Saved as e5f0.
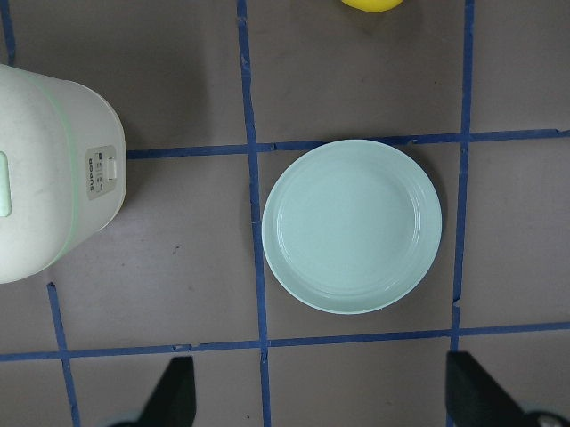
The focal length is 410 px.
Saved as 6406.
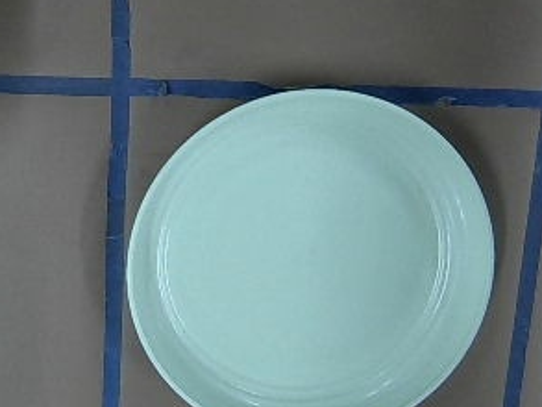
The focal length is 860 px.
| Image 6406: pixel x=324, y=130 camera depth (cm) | 47 |
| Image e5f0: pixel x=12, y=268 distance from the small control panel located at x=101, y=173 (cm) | 11 |
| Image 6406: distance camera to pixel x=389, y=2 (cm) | 47 |
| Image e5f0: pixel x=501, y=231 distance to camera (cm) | 49 |
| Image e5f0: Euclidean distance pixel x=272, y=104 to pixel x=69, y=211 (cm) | 24 |
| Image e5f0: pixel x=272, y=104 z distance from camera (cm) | 45 |
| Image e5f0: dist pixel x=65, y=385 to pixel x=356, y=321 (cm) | 38 |
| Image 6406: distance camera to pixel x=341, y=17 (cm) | 47 |
